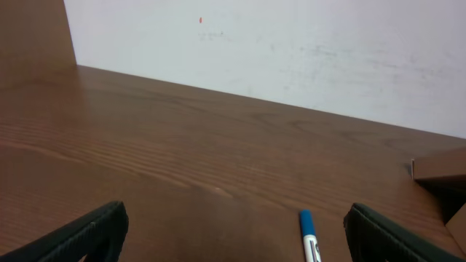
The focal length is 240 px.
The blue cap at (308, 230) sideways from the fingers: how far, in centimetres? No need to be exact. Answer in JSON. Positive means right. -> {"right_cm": 9}
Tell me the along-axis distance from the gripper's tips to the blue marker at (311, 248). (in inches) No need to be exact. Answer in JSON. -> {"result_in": 4}
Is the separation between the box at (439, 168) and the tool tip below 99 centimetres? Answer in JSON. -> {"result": true}
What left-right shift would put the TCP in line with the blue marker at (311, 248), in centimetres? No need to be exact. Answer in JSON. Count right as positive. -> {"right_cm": 8}
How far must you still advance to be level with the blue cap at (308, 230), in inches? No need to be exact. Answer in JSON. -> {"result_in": 5}
